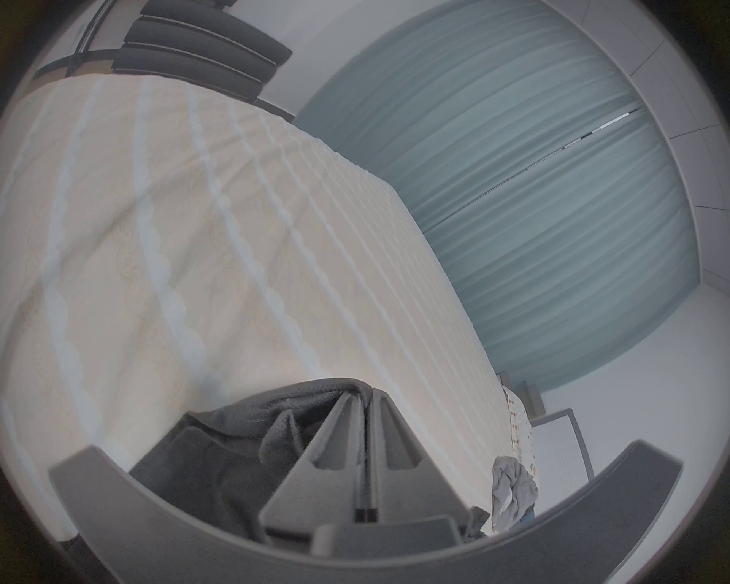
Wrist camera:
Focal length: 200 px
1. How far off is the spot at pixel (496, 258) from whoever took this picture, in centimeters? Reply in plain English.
Seen from the camera, the spot at pixel (496, 258) lies at a depth of 115.3 cm.
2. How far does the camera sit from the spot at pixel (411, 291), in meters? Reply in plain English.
From the viewpoint of this photo, the spot at pixel (411, 291) is 0.444 m away.
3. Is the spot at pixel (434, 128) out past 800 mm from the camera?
Yes.
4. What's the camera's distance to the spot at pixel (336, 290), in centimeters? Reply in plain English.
From the viewpoint of this photo, the spot at pixel (336, 290) is 23.4 cm away.
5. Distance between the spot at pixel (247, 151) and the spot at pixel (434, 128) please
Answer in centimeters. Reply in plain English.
The segment joining the spot at pixel (247, 151) and the spot at pixel (434, 128) has a length of 141.5 cm.
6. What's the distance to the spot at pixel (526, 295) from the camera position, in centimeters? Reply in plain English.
From where the picture was taken, the spot at pixel (526, 295) is about 112.2 cm away.
